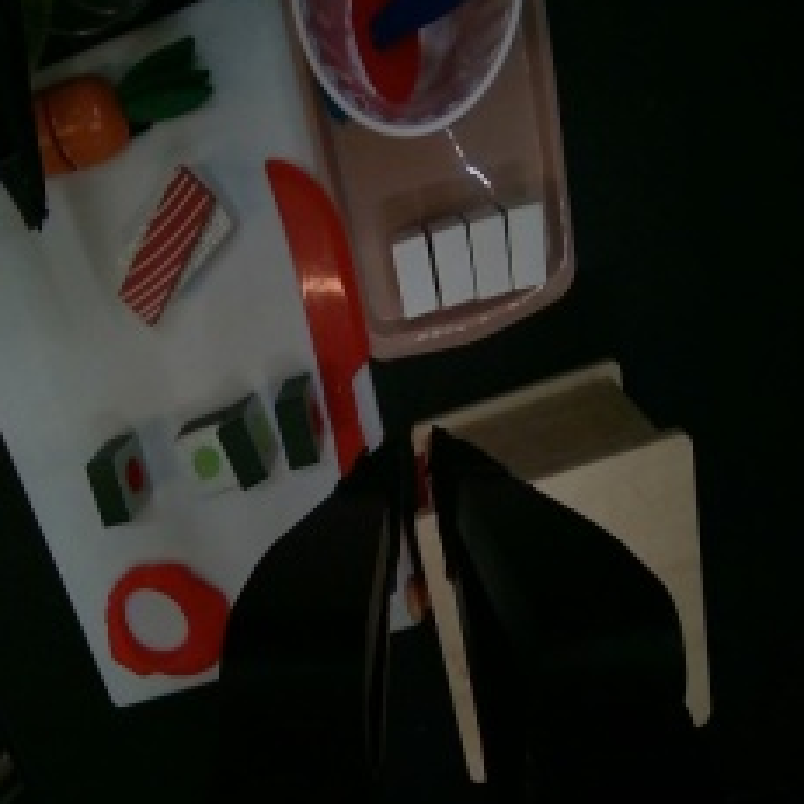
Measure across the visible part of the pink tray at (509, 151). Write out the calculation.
Physical size: about 14.6 cm
Edges: (322, 159), (556, 106)
Size in the image = sqrt((556 - 322)^2 + (159 - 106)^2) = 240 px
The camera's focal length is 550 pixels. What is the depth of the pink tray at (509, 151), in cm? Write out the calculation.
Distance from the camera = focal length * physical size / size in the image = 550 * 14.6 / 240 = 33.5 cm
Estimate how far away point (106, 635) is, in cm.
43.8
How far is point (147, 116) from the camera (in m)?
0.328
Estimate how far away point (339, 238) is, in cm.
35.6
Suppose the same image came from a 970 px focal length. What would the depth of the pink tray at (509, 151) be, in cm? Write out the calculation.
Distance from the camera = focal length * physical size / size in the image = 970 * 14.6 / 240 = 59.0 cm
